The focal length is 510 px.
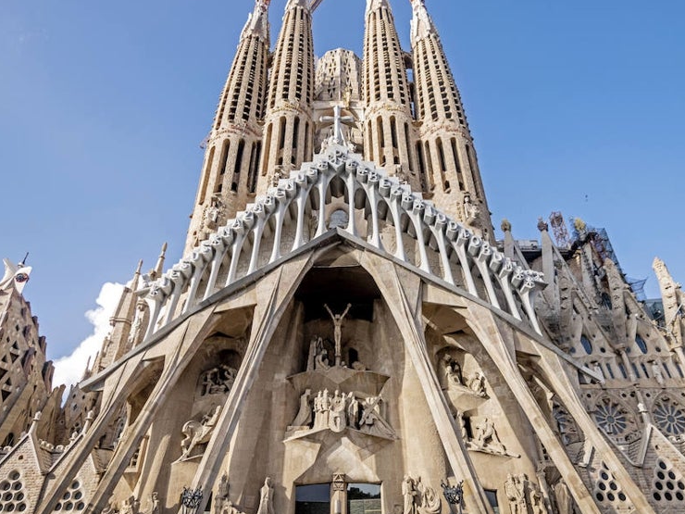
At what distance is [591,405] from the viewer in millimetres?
24985

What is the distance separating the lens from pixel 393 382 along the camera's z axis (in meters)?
20.4

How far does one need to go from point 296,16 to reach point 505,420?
110 feet

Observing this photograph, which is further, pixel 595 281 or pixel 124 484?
pixel 595 281

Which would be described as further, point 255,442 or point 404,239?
point 404,239

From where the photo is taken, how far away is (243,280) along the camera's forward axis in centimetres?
1897

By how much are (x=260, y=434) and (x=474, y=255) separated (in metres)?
11.1

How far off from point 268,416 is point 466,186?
54.8 feet

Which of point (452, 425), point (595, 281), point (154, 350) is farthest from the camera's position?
point (595, 281)

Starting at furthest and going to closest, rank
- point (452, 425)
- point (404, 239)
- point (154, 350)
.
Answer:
point (404, 239) > point (154, 350) > point (452, 425)

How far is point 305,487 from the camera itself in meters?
17.8

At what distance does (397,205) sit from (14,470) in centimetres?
1790

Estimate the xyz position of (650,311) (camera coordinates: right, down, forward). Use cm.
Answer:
(2383, 429, 4084)

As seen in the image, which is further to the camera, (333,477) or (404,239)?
(404,239)

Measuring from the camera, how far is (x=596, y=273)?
3881cm

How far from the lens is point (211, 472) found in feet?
46.7

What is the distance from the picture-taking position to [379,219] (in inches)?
867

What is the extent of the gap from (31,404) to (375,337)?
60.8 feet

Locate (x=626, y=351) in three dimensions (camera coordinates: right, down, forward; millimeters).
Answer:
(14840, 4984, 27430)

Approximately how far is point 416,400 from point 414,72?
2606 cm

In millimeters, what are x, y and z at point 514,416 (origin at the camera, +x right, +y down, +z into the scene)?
(6421, 5995, 19290)

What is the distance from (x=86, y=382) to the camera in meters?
18.5

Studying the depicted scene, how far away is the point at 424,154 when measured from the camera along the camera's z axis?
3143cm
